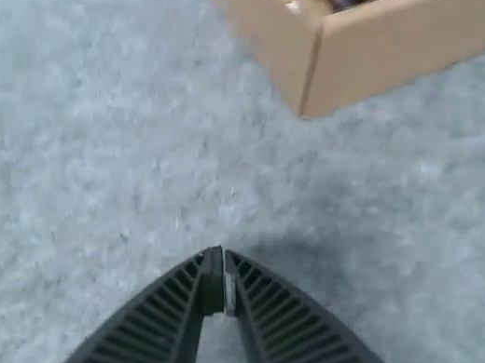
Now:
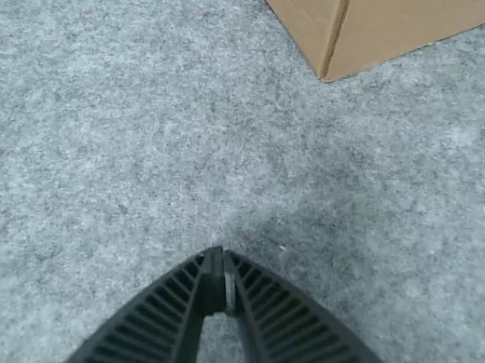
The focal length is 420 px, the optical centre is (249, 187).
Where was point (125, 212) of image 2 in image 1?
[126, 241]
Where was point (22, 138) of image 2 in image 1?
[31, 176]
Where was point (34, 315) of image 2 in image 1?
[42, 337]
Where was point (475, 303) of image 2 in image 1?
[448, 318]
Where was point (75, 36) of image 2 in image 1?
[79, 83]
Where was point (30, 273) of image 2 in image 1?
[38, 298]
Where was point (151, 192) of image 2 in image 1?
[149, 223]
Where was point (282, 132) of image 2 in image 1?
[268, 166]
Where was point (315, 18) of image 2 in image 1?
[295, 66]
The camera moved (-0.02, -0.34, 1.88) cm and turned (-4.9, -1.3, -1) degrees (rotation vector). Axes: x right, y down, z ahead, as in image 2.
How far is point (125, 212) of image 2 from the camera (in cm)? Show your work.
In image 1: (126, 241)
Lens distortion: small
Without the rotation = (126, 241) rotated by (4.9, 1.3, 1) degrees = (137, 203)
Disparity in x = 137 − 125 = 12 px
Pixels from centre = 137 − 249 = -112 px
Depth = (focal length × move right − pixels from centre × move ahead) / disparity = (420 × (-0.02) − (-112) × 1.88) / 12 = (-8.4 − (-210.56)) / 12 = 202.16 / 12 = 16.8 cm
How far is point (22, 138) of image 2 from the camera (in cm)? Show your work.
In image 1: (31, 176)
Lens distortion: small
Without the rotation = (31, 176) rotated by (4.9, 1.3, 1) degrees = (42, 137)
Disparity in x = 42 − 22 = 20 px
Pixels from centre = 42 − 249 = -207 px
Depth = (focal length × move right − pixels from centre × move ahead) / disparity = (420 × (-0.02) − (-207) × 1.88) / 20 = (-8.4 − (-389.16)) / 20 = 380.76 / 20 = 19.0 cm
